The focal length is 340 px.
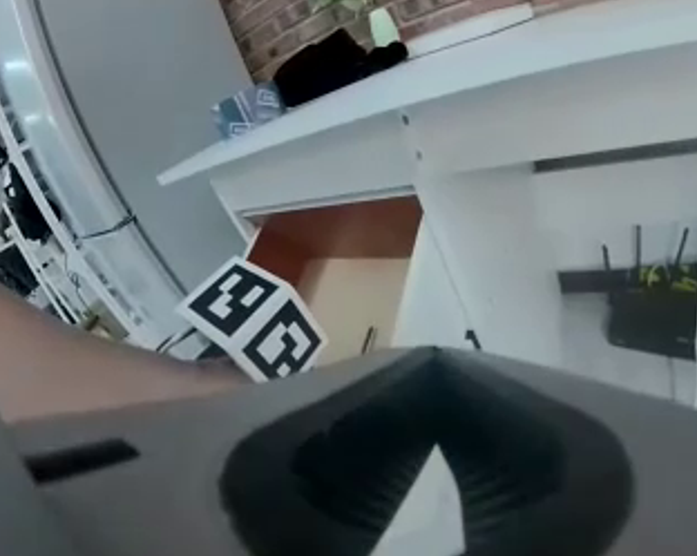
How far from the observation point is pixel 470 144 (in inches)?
8.60

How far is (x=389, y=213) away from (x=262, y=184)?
0.523ft

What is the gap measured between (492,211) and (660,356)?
574 mm

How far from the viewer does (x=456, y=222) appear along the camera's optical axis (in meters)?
0.313

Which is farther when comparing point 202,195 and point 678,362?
point 202,195

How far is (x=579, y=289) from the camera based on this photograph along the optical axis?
76.2 cm

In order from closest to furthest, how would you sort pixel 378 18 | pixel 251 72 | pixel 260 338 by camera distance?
pixel 260 338
pixel 378 18
pixel 251 72

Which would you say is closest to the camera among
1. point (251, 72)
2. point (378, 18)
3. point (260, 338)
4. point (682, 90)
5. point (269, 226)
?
point (682, 90)

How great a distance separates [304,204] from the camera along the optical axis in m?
0.381

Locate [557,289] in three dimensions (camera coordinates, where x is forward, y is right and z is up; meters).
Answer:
(0.748, 0.509, -0.051)

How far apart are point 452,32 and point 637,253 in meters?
0.661

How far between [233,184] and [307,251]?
154 mm

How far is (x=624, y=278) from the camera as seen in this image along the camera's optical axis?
672 mm

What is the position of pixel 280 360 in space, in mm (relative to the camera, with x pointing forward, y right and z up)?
(259, -50, -60)

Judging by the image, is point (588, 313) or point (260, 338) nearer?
point (260, 338)

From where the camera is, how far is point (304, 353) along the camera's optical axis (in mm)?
275

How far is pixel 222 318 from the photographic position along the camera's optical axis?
253 millimetres

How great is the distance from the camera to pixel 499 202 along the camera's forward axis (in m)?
0.405

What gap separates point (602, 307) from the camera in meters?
0.698

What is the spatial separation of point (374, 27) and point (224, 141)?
0.462 meters

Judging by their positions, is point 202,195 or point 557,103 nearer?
point 557,103

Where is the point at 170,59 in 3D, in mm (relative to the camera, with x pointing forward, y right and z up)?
(712, -468, 491)

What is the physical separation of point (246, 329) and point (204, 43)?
88.1cm
